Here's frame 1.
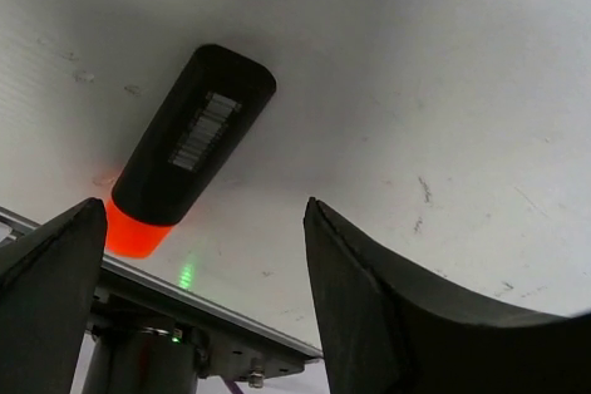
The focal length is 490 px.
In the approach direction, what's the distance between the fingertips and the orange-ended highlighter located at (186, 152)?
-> 0.9 centimeters.
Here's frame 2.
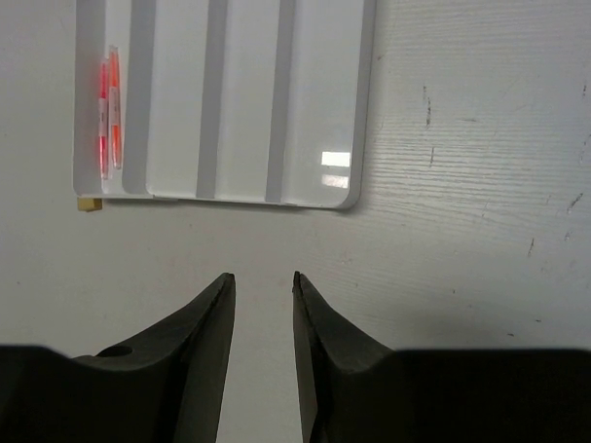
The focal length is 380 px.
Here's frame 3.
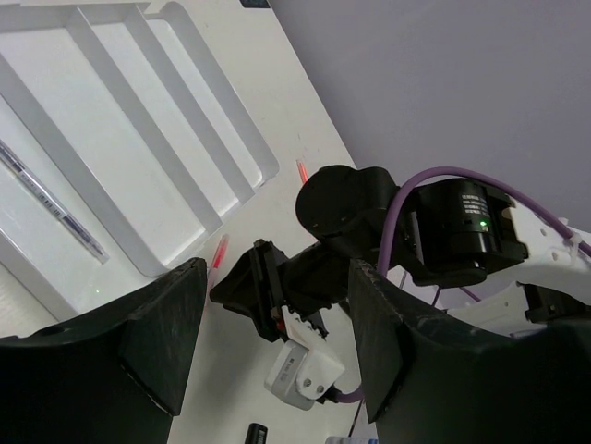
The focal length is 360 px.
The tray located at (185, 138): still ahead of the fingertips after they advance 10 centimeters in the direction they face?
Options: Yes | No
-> Yes
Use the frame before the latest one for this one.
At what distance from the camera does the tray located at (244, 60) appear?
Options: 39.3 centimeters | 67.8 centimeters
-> 39.3 centimeters
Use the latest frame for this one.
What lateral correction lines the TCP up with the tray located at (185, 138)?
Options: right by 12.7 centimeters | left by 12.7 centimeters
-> left by 12.7 centimeters
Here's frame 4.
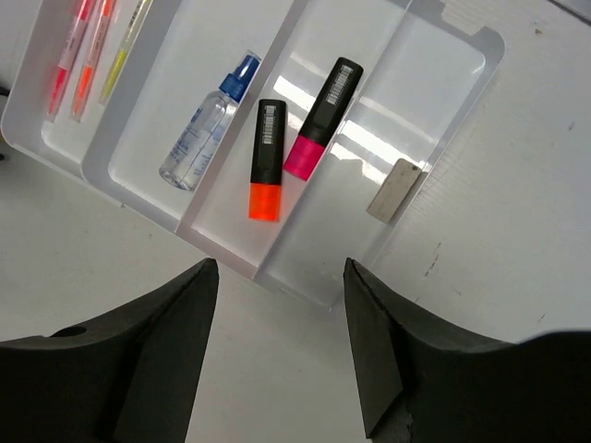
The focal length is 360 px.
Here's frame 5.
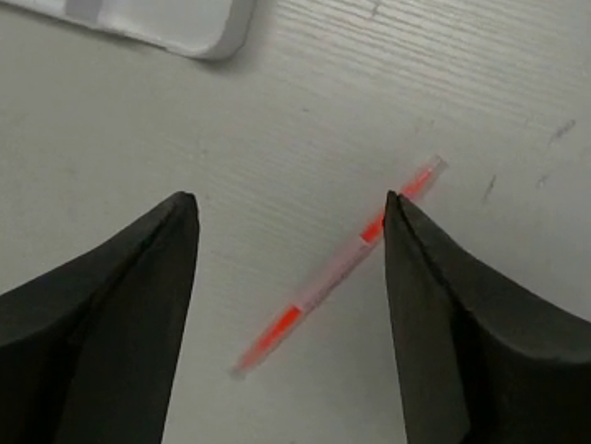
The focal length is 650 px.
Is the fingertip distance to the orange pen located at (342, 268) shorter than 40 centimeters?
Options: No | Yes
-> Yes
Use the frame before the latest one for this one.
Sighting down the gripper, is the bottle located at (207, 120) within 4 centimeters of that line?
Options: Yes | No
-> No
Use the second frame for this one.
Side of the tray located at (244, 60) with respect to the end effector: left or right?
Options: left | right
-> left
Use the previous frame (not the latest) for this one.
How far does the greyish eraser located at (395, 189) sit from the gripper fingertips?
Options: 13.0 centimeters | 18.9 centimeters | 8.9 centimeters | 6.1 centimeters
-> 18.9 centimeters
